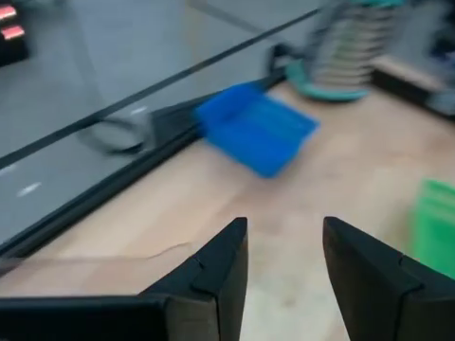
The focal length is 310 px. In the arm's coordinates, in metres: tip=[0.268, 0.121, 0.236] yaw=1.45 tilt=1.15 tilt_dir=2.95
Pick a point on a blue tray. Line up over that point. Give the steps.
Blue tray: at (258, 131)
Going straight down, the gripper lands: below the picture
Gap right in the picture ≈ 0.029 m
Gap up in the picture ≈ 0.355 m
Picture right, in the arm's axes = (cos(yaw), sin(yaw)) = (cos(1.45), sin(1.45)) = (0.121, 0.993)
Picture up, in the arm's axes = (-sin(yaw), cos(yaw)) = (-0.993, 0.121)
Move = gap right × picture right + gap up × picture up = 0.029 × (0.121, 0.993) + 0.355 × (-0.993, 0.121) = (-0.349, 0.072) m
Target = tip + move = (0.268, 0.121) + (-0.349, 0.072) = (-0.081, 0.193) m
Distance to move = √((-0.349)² + 0.072²) = 0.356 m
Already lined up (within 0.02 m)? 0.356 ≥ 0.02, so no
